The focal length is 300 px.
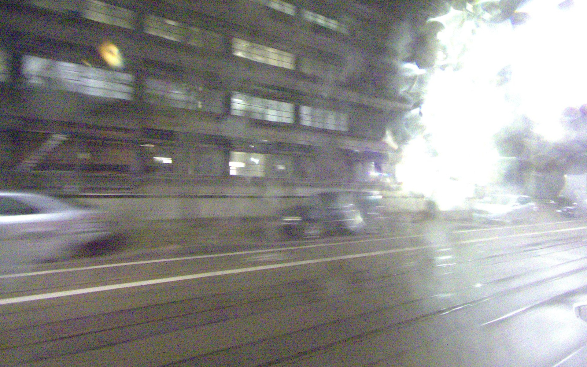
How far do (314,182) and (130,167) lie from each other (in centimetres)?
1395

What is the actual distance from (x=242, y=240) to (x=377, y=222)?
16.8 feet

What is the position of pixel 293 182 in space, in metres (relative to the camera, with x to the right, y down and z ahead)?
(-0.16, -0.24, 24.80)

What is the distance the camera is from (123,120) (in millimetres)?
18837

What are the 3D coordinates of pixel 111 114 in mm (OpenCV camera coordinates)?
(-11345, -4184, 18508)

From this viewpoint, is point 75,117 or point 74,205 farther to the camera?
point 75,117

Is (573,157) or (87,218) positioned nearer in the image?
(87,218)

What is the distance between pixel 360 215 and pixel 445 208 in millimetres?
13052

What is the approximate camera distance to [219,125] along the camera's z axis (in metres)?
21.6

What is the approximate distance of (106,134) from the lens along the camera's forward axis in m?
17.1

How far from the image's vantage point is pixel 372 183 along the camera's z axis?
96.7 ft

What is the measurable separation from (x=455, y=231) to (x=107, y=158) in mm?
19404

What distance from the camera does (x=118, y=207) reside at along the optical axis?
10873 millimetres

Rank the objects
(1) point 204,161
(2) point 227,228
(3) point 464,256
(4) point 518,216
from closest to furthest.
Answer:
(3) point 464,256, (2) point 227,228, (4) point 518,216, (1) point 204,161

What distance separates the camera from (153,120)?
19432mm

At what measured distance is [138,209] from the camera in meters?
11.2

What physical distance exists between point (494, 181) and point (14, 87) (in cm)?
4313

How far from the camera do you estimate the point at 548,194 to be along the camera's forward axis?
106 ft

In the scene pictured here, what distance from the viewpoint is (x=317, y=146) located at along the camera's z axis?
25.9 metres

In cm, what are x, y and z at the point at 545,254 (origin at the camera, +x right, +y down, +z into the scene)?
(621, 164, 747)

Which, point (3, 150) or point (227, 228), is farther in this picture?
point (3, 150)

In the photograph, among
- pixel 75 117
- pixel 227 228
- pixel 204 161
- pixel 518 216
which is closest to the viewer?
pixel 227 228

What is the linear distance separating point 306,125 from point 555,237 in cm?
1698
